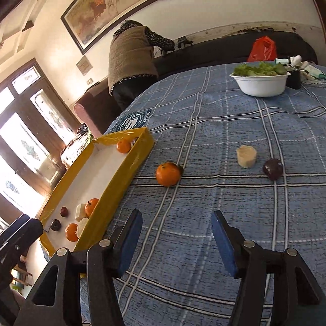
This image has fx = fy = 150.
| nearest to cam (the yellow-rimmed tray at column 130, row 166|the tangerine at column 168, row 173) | tangerine |
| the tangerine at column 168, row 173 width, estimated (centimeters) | 3.8 |
